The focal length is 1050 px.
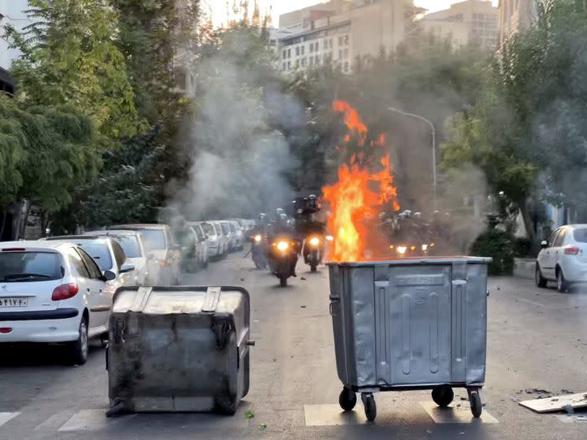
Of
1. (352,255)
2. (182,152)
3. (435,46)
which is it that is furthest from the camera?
(182,152)

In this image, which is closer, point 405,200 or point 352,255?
point 352,255

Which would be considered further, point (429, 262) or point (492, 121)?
point (492, 121)

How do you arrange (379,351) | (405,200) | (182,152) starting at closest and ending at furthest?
(379,351) → (405,200) → (182,152)

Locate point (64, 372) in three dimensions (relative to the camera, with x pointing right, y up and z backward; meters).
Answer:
(-2.61, -1.73, -11.98)

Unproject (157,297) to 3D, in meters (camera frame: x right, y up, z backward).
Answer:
(-1.21, -0.69, -9.37)

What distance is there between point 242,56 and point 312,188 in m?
19.5

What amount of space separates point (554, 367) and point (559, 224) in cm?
3547

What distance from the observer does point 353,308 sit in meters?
8.56

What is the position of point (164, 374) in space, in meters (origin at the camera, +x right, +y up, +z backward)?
(-1.09, -1.30, -8.91)

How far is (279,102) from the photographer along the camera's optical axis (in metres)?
43.8

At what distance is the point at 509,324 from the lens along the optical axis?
1590 centimetres

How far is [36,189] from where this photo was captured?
2044 centimetres

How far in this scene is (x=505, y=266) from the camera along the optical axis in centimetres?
2928

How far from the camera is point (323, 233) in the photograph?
92.7ft

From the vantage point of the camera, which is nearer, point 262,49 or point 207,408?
point 207,408

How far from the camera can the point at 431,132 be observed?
2756cm

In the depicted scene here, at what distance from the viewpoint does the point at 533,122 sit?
2928 centimetres

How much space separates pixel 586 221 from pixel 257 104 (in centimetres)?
1821

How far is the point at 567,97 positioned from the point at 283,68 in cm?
2329

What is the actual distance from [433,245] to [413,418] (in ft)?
71.1

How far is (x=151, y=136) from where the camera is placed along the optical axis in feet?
102

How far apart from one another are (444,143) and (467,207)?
701 cm
